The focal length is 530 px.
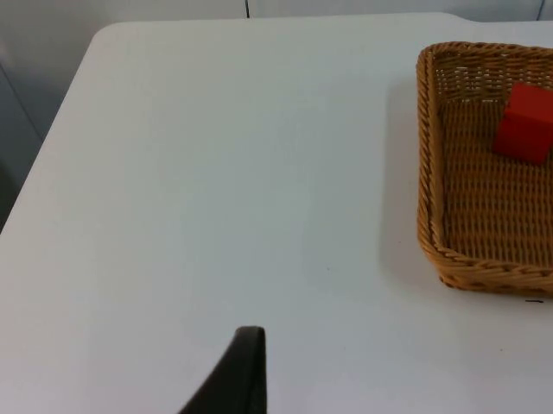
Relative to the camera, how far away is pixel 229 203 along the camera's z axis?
523 mm

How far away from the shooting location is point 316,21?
0.730 m

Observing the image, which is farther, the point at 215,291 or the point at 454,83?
the point at 454,83

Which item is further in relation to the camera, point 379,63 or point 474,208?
point 379,63

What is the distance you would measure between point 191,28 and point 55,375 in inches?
19.73

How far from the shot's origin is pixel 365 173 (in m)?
0.538

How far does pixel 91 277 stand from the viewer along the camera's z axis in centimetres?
47.7

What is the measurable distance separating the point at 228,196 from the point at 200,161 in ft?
0.199

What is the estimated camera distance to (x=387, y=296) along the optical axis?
447 millimetres

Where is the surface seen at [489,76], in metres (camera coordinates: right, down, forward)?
(0.221, -0.149, 0.565)

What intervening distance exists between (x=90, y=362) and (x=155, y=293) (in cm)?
7.5

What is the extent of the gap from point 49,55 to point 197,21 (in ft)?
0.783

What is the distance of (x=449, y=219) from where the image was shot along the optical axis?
478 millimetres

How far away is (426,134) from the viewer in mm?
476

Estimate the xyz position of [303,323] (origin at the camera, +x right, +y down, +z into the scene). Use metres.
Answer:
(0.019, 0.088, 0.435)

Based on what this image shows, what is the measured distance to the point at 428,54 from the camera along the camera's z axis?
550 mm

